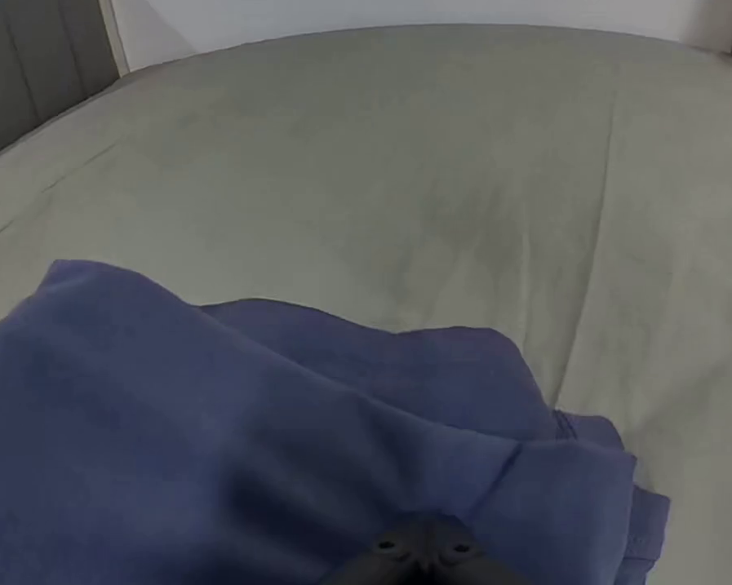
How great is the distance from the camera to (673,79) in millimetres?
470

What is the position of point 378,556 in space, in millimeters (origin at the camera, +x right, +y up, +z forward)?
(1, -53, 84)

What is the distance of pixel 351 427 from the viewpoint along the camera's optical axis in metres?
0.119

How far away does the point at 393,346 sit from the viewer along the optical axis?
15.1 centimetres

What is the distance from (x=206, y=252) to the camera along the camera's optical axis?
0.247m

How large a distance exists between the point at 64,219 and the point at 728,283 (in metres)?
0.448

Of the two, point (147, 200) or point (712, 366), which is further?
point (147, 200)

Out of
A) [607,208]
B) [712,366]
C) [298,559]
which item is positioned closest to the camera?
[298,559]

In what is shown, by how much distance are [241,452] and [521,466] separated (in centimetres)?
7.2

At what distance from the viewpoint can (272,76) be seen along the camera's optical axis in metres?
0.598

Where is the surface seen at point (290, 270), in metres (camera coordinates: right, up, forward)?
(-0.036, 0.011, 0.221)

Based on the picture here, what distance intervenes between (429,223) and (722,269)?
152 mm

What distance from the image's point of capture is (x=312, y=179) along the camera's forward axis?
29.8cm

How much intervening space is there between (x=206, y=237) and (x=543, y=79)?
1.299ft

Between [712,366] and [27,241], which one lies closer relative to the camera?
[712,366]

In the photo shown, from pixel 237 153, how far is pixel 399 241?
0.651ft

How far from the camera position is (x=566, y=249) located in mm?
207

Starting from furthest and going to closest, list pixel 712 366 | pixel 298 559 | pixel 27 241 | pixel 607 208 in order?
pixel 27 241 > pixel 607 208 > pixel 712 366 > pixel 298 559

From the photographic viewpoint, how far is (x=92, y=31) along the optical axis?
95.6 cm

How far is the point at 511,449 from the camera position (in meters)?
0.112

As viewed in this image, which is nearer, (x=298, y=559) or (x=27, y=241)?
(x=298, y=559)

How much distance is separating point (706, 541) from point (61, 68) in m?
1.296

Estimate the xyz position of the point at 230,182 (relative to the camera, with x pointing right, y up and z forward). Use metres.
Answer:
(-0.096, 0.078, 0.317)
